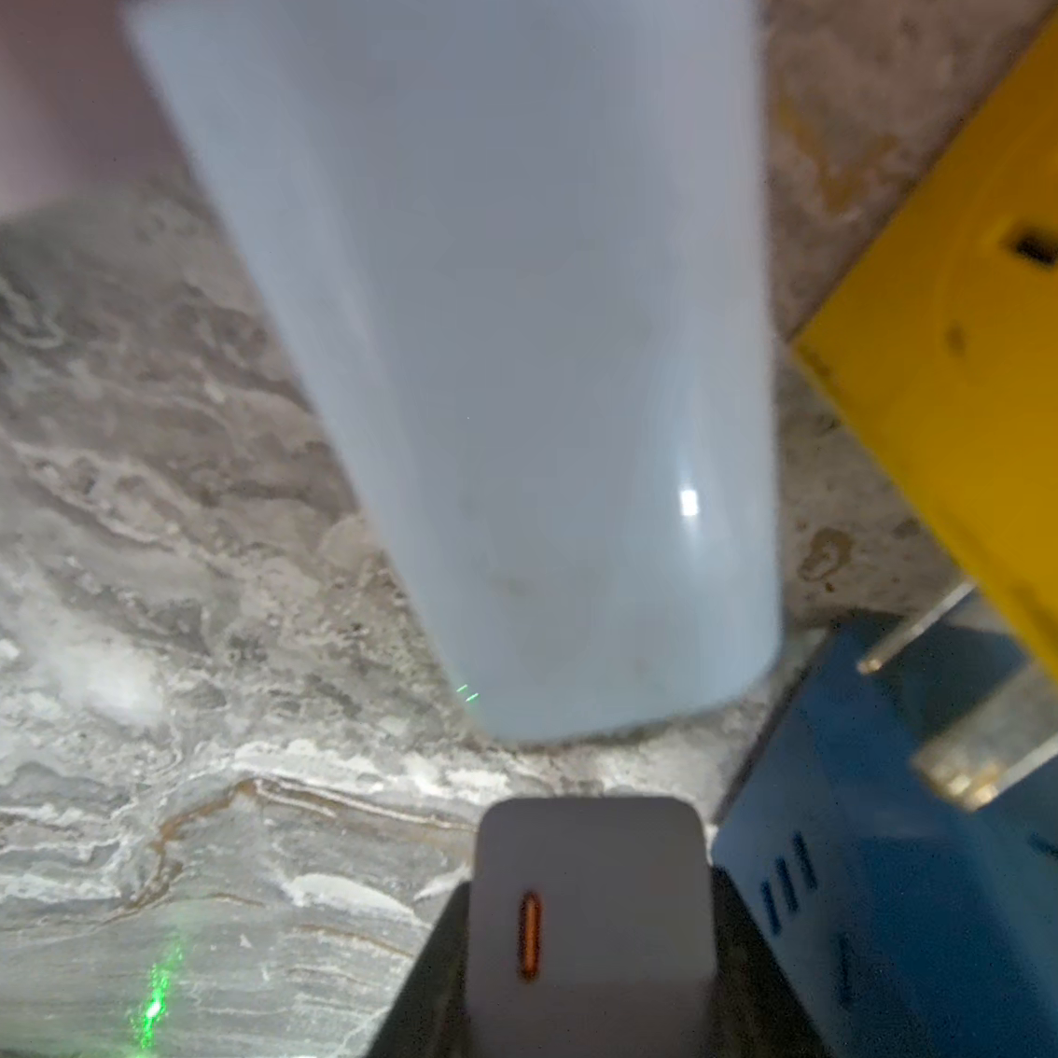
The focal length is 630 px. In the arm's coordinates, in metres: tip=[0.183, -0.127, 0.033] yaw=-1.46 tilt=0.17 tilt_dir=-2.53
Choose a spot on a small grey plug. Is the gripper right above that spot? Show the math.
Small grey plug: at (586, 902)
Where the gripper would land: (579, 759)
Offset right in the picture ~ -0.001 m
Offset up in the picture ~ 0.025 m, ignoring height (the point only appears below the landing spot because of the viewpoint)
Picture right, in the arm's axes = (cos(yaw), sin(yaw)) = (cos(-1.46), sin(-1.46)) = (0.111, -0.994)
Picture up, in the arm's axes = (-sin(yaw), cos(yaw)) = (0.994, 0.111)
Move = offset right * picture right + offset up * picture up = -0.001 * (0.111, -0.994) + 0.025 * (0.994, 0.111) = (0.025, 0.004) m
New position = tip + move = (0.183, -0.127) + (0.025, 0.004) = (0.208, -0.123) m
Distance to move = sqrt(0.025**2 + 0.004**2) = 0.025 m
Lined up (within 0.02 m)? 0.025 >= 0.02, so no
